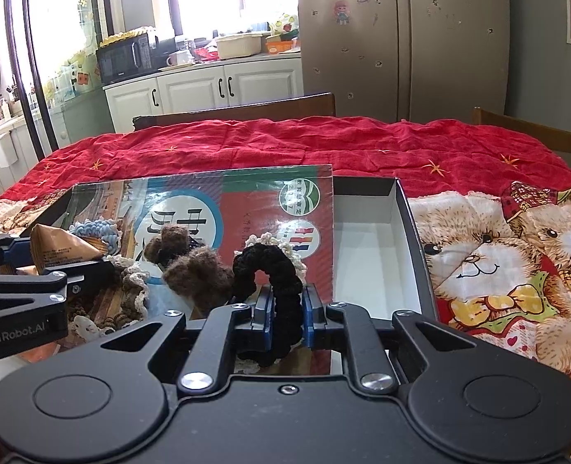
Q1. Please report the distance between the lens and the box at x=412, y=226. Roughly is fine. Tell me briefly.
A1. 171 mm, roughly.

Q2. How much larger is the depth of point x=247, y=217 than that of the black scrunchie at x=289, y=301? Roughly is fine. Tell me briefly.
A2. Something like 87 mm.

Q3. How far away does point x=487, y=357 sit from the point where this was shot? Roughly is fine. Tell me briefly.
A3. The camera is 57 mm from point x=487, y=357.

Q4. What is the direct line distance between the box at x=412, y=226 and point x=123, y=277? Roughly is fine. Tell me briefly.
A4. ~185 mm

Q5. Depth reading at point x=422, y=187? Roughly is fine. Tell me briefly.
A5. I'd say 269 mm.

